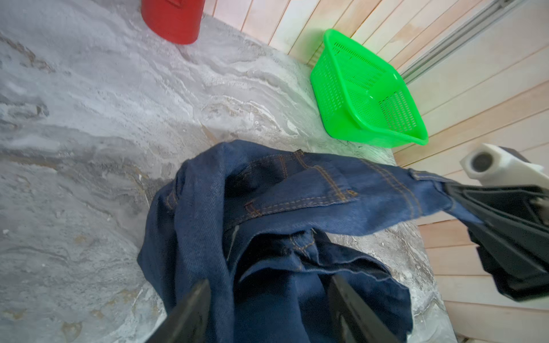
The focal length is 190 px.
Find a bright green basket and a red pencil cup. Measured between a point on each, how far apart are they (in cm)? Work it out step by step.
Bright green basket: pixel (367, 106), depth ≈ 62.8 cm
Red pencil cup: pixel (172, 18), depth ≈ 29.9 cm
Difference in the image plane ≈ 47.1 cm
Depth difference = 62.8 − 29.9 = 32.9 cm
Total distance = √(difference in the image plane² + depth difference²) = √(47.1² + 32.9²) = 57.5 cm
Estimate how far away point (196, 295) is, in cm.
7.8
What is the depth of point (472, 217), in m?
0.158
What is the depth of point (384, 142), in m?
0.525
